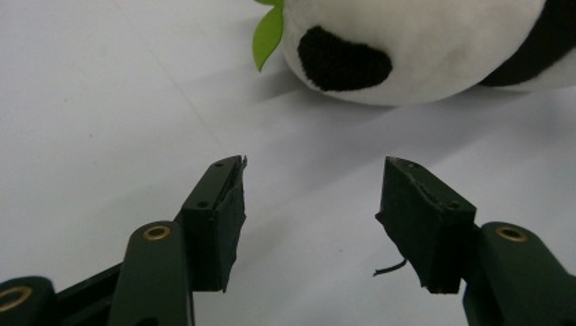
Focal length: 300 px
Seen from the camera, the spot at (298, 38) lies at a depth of 14.4cm.
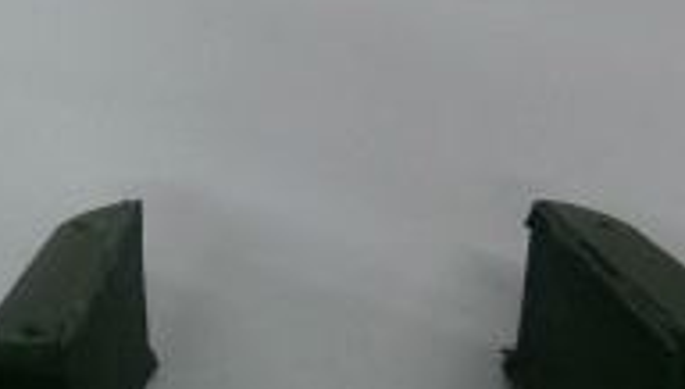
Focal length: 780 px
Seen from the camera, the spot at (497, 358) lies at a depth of 11.6cm.
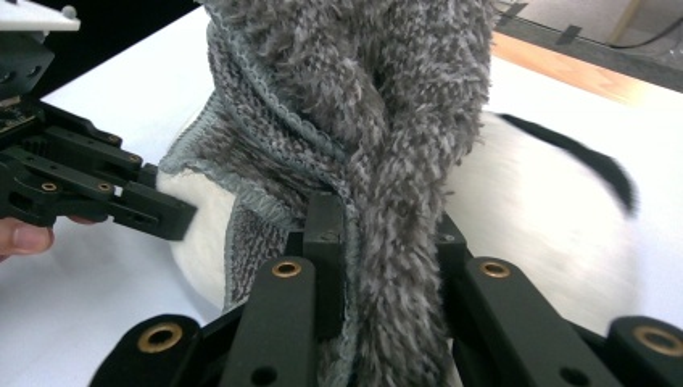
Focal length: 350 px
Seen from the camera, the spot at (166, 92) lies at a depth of 36.9cm.
